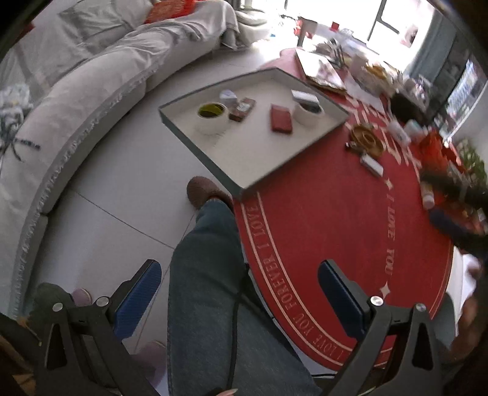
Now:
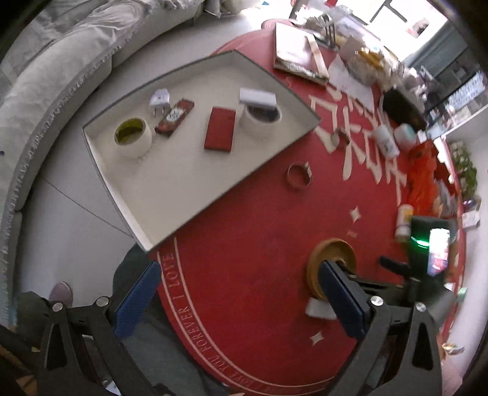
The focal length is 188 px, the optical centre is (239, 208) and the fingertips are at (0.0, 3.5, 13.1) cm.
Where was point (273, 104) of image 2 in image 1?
[316, 102]
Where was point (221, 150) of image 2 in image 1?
[284, 132]
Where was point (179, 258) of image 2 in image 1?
[263, 208]
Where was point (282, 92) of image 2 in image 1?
[318, 96]
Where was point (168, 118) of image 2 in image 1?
[239, 108]
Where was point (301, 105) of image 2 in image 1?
[333, 105]
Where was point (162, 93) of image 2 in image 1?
[227, 92]
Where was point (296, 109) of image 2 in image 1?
[330, 109]
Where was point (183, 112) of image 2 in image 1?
[250, 106]
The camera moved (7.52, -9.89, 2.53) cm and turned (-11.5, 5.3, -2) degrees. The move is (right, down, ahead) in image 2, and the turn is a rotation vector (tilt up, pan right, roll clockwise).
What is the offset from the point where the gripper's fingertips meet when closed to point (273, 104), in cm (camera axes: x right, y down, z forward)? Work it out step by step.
Match in image 1: (316, 102)
Lens distortion: too large to triangulate
Estimated depth ≈ 21.4 cm
Right of the camera ≈ 4.4 cm
Down from the camera ≈ -13.5 cm
Offset = (right, down, depth) - fingertips = (4.4, -13.5, 21.4) - (0.0, 3.5, 13.1) = (4.4, -17.0, 8.3) cm
Would closing now pinch that exact spot? no
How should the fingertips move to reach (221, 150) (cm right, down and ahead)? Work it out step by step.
Match in image 1: (284, 132)
Lens distortion: too large to triangulate
Estimated depth ≈ 22.4 cm
Right of the camera ≈ -2.2 cm
Down from the camera ≈ -7.2 cm
Offset = (right, down, depth) - fingertips = (-2.2, -7.2, 22.4) - (0.0, 3.5, 13.1) = (-2.2, -10.7, 9.3) cm
Would closing now pinch that exact spot? no
